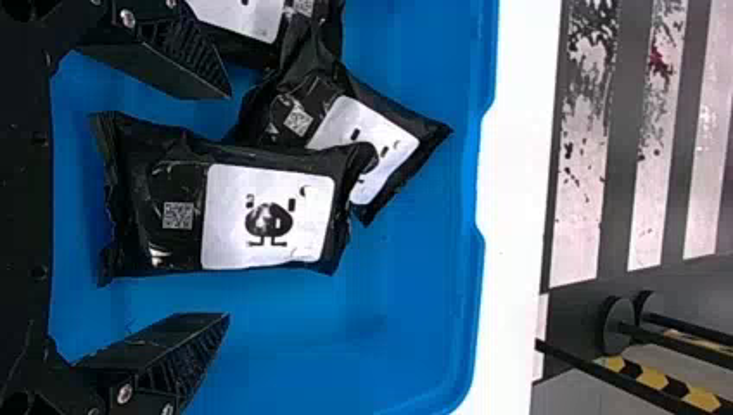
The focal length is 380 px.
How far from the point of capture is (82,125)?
0.19 meters

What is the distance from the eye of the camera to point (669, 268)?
93.23 inches

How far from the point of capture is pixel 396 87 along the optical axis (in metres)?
0.28

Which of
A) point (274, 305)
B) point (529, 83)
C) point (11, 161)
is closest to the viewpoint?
point (11, 161)

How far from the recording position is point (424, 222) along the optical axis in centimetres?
26.8

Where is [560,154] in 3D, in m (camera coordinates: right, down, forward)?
(0.865, -0.229, 1.661)

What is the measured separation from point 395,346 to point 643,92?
7.758 ft

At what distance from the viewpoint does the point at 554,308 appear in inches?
68.79

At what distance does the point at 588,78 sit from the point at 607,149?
0.38m

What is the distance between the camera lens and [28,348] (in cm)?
8.9

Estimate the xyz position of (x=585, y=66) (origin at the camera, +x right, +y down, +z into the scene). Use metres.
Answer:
(0.996, -0.638, 1.694)

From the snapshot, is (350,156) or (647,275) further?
(647,275)

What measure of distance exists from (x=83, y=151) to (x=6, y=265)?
0.457ft

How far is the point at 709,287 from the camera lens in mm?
2741

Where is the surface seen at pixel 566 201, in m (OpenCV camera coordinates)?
(0.916, -0.021, 1.713)

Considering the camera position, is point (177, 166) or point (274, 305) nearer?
point (177, 166)

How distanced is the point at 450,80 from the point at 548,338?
184.4 centimetres

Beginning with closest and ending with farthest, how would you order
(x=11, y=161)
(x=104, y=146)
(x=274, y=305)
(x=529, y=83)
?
(x=11, y=161) < (x=104, y=146) < (x=274, y=305) < (x=529, y=83)

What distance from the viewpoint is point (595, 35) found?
171.7 centimetres

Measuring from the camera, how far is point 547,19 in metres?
0.37

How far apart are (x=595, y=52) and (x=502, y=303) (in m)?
1.84

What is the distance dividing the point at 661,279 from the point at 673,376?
2.262 ft

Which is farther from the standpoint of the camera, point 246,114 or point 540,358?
point 540,358
